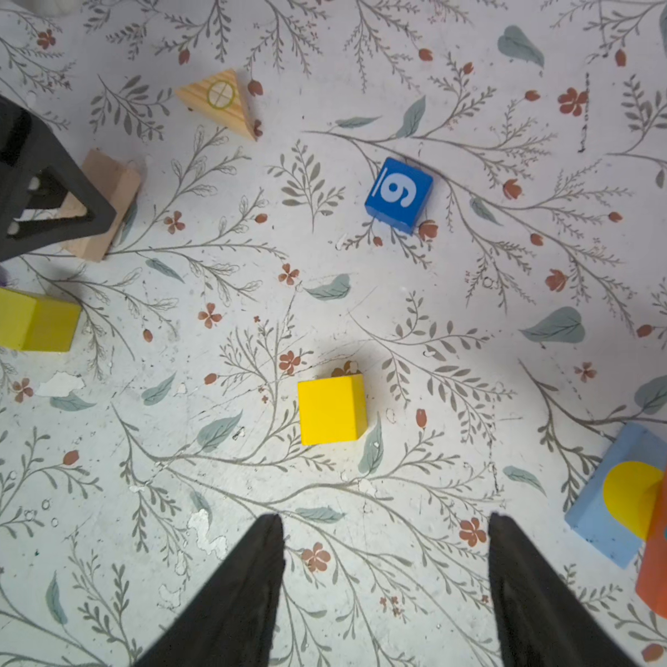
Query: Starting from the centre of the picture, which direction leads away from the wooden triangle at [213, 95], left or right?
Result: right
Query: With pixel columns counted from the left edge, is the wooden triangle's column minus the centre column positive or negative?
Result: negative
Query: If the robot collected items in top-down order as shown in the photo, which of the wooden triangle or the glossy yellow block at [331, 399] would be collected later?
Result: the glossy yellow block
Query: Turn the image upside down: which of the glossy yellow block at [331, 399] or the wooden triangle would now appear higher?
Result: the glossy yellow block
